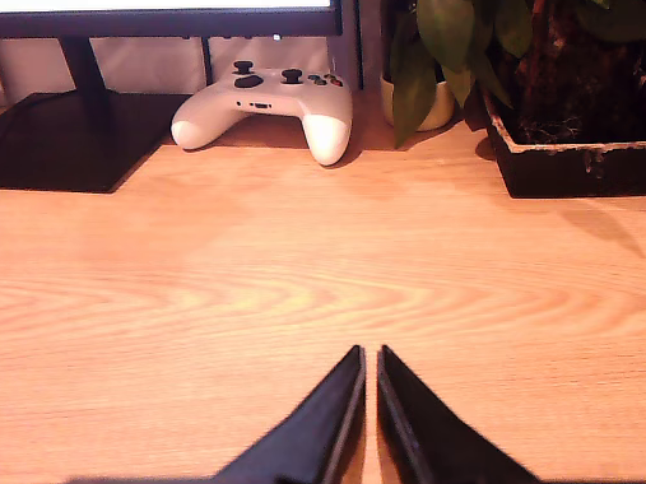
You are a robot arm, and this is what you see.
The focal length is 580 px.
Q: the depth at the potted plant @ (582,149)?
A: 0.370 metres
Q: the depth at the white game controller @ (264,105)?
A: 0.482 metres
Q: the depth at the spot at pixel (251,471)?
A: 0.081 metres
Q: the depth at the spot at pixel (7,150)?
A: 0.521 metres
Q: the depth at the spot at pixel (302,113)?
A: 0.467 metres
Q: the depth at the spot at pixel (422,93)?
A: 0.460 metres
